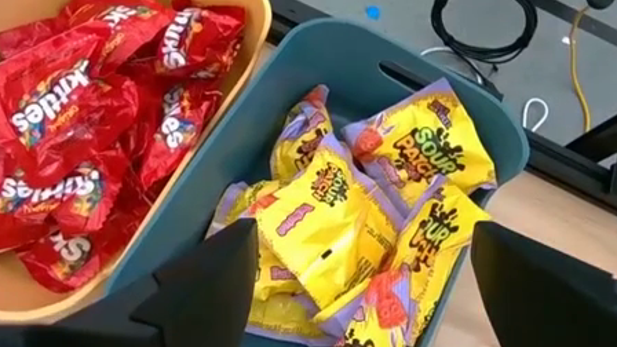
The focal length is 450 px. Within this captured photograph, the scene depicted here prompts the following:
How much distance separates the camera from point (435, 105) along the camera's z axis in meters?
0.255

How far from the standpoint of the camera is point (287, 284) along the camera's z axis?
247 mm

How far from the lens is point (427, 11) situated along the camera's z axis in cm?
144.9

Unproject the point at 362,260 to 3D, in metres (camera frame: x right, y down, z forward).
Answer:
(0.030, 0.048, 0.250)

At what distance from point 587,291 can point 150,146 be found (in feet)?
0.742

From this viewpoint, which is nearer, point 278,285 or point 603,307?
point 603,307

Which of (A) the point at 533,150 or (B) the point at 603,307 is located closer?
(B) the point at 603,307

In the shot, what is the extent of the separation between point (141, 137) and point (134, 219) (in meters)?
0.046

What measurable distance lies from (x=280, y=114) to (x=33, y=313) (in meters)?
0.156

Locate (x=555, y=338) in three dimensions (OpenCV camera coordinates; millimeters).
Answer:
(42, 28, 75)

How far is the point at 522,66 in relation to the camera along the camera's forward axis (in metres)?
1.412

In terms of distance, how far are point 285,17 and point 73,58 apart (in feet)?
0.452

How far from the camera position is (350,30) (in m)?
0.246

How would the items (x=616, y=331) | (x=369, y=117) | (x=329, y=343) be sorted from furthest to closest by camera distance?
(x=369, y=117) → (x=329, y=343) → (x=616, y=331)

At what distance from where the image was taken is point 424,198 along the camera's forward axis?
26.1 cm

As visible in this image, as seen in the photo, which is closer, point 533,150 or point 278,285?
point 278,285

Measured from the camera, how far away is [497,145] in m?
0.245

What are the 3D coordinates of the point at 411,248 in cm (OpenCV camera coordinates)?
(5.5, 4.0, 24.0)

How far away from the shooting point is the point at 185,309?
6.5 centimetres

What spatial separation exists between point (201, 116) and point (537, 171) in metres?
0.236

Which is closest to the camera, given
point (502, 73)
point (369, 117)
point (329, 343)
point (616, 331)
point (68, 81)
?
point (616, 331)

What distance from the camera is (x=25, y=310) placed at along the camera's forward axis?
187mm

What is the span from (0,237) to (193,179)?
4.74 inches
